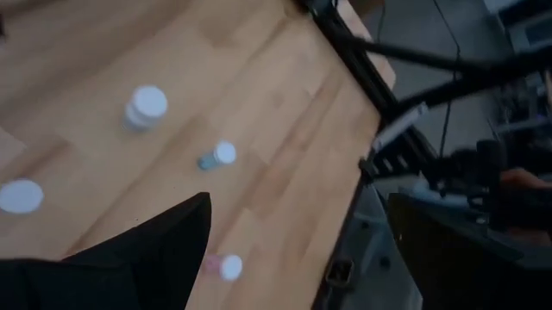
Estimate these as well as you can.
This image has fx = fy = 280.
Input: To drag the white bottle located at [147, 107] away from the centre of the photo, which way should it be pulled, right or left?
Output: left
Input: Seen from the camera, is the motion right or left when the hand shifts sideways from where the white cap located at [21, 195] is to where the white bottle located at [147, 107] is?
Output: right
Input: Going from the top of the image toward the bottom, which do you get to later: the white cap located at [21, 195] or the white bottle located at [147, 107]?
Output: the white cap
